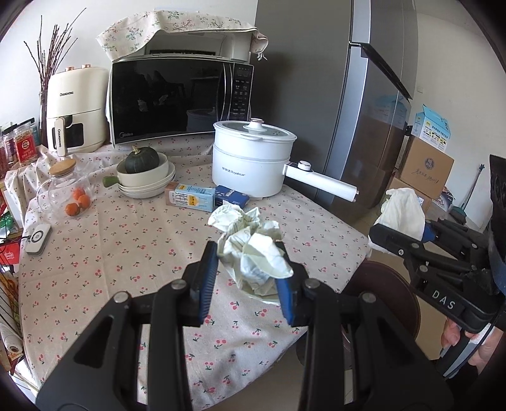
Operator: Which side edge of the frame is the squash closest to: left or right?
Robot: left
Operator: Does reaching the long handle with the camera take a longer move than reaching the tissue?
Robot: yes
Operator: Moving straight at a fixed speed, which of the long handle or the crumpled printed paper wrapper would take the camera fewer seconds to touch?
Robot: the crumpled printed paper wrapper
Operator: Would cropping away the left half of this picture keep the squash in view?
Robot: no
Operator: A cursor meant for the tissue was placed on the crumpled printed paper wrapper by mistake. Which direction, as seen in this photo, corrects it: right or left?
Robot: right
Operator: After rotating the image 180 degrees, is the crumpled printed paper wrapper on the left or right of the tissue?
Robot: right
